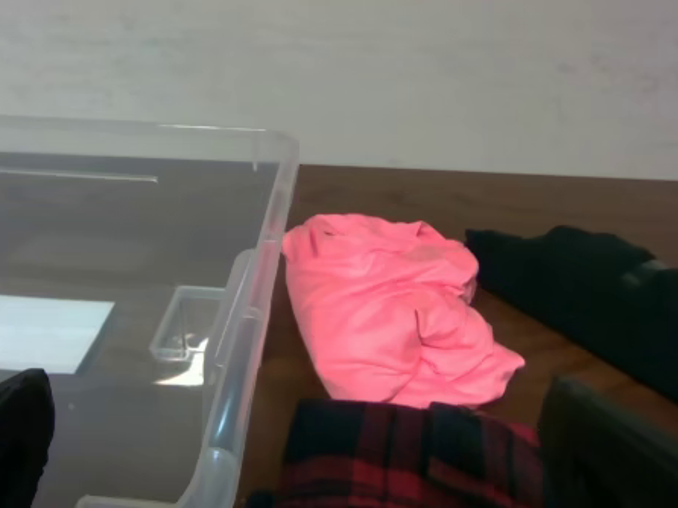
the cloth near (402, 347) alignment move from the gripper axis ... 6 cm right and 11 cm down.
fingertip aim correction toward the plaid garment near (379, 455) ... 4 cm right and 11 cm down.
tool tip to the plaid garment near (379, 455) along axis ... 8 cm.
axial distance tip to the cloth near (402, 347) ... 16 cm.
